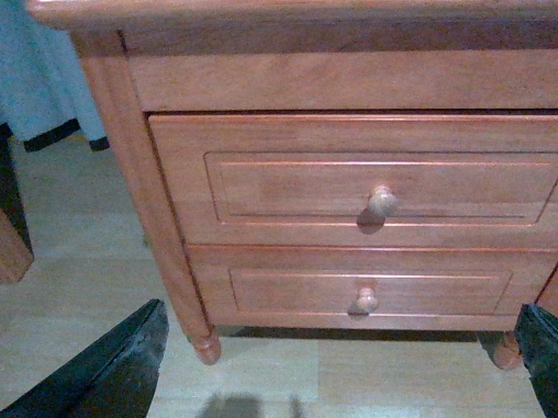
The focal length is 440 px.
For pixel 31,4 versus pixel 133,366, closer to the camera is pixel 133,366.
For pixel 118,391 versus pixel 501,255, closer to the camera is pixel 118,391.
Along the camera's viewing axis, pixel 149,37 is 29.3 cm out.
Pixel 88,8 appears at a camera distance of 27.5 cm.
From the viewpoint of this photo, pixel 550,120 is 31.0 cm away.
A straight line from pixel 133,366 to pixel 501,255 would be 40.5 cm long.
